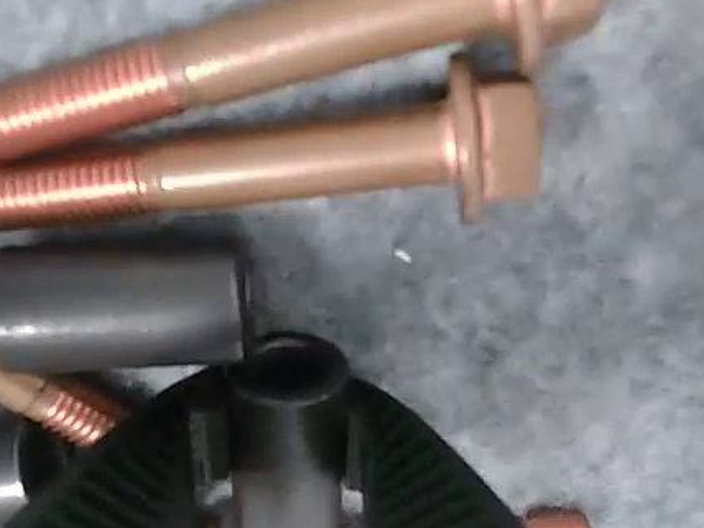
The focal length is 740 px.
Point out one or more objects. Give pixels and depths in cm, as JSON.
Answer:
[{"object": "black sleeve", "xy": [288, 479], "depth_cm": 10.4}]

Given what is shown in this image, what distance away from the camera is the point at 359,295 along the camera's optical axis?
111 mm

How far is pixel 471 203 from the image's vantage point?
88 mm

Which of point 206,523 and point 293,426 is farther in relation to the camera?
point 206,523

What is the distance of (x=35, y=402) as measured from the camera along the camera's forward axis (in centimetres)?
10.7

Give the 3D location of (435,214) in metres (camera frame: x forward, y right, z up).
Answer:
(0.105, 0.012, 0.007)

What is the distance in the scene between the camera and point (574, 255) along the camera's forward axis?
0.357ft

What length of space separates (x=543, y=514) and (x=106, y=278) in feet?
0.279

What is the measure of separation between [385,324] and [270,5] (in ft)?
0.165

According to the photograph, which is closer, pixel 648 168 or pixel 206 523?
pixel 648 168

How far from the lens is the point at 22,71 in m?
0.094

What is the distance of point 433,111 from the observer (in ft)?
0.288

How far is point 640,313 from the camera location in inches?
4.47

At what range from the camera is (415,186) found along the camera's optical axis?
3.68 inches

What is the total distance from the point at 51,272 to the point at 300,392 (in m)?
0.036

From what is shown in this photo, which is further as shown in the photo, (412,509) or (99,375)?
(99,375)

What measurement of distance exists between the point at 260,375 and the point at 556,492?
6.0cm

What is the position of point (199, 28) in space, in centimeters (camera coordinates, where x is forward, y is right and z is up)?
(8.7, -1.8, 2.7)
